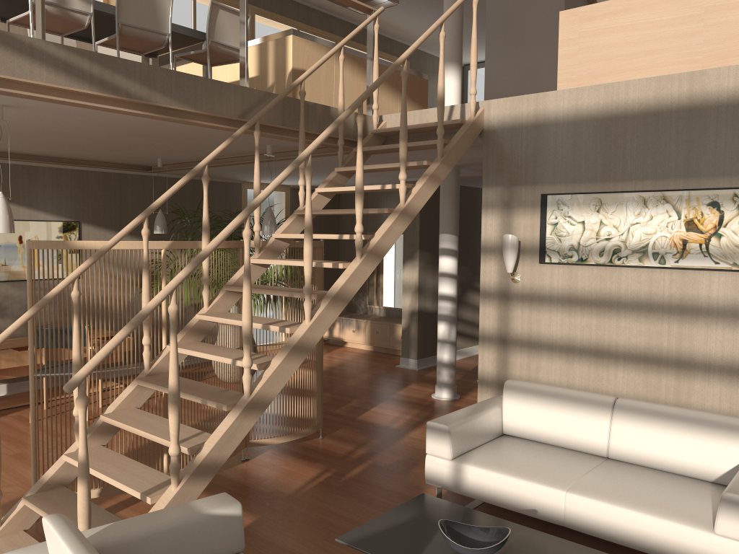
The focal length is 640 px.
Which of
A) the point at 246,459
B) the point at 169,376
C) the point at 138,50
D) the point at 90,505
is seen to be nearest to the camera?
the point at 90,505

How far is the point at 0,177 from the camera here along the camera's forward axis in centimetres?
643

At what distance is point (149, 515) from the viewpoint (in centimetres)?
253

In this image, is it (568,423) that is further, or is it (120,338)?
(568,423)

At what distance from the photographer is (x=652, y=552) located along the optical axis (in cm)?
304

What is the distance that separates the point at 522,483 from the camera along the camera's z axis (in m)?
3.47

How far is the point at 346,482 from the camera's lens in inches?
173

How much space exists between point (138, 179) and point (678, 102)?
5.90 m

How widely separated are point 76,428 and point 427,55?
10.1m

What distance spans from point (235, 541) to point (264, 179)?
6372mm

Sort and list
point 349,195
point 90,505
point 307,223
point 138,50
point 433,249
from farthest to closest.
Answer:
point 349,195 > point 433,249 > point 138,50 > point 307,223 > point 90,505

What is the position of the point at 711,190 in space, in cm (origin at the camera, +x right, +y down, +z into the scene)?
(203, -51, 380)

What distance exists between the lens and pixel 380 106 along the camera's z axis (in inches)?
279

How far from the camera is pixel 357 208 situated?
12.4 ft

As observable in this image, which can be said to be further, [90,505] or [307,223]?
[307,223]

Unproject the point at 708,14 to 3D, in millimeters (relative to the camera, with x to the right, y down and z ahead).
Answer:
(2095, -1622, 3957)

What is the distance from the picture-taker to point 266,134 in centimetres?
456

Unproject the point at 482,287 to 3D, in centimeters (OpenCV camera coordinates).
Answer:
(85, 8, 484)

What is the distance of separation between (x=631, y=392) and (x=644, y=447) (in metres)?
0.59

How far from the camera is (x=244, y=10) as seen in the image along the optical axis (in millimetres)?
4375

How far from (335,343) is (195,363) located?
2312 millimetres

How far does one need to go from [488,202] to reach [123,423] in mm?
2917

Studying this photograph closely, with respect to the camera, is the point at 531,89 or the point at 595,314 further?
the point at 531,89
